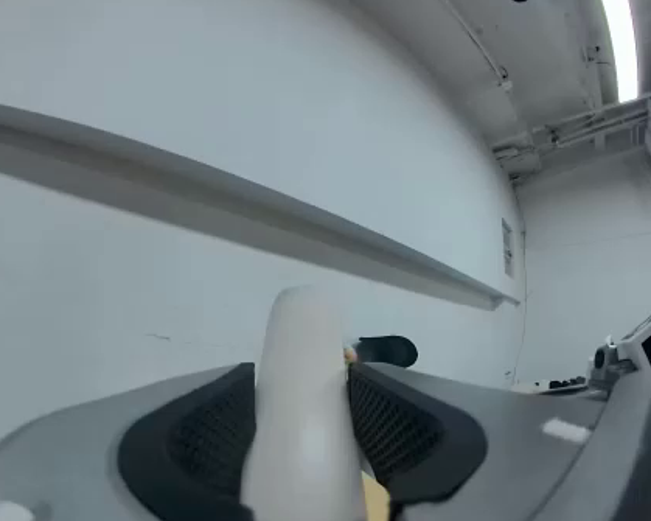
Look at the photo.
I'd like the distance from the camera to the handset near x=305, y=442. 8.4 cm, roughly.
What's the camera depth reading for the spot at pixel x=423, y=198? Somewhere near 123.5 cm.
Going by depth from the camera, is the spot at pixel x=424, y=363 the nearer one relative to the spot at pixel x=173, y=146? no
The spot at pixel x=218, y=213 — depth? The depth is 76.2 cm.
